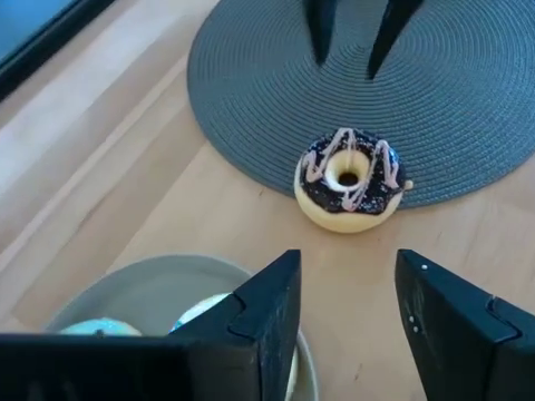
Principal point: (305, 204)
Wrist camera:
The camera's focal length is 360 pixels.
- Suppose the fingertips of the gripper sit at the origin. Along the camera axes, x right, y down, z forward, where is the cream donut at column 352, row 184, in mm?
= 25, -35, 161
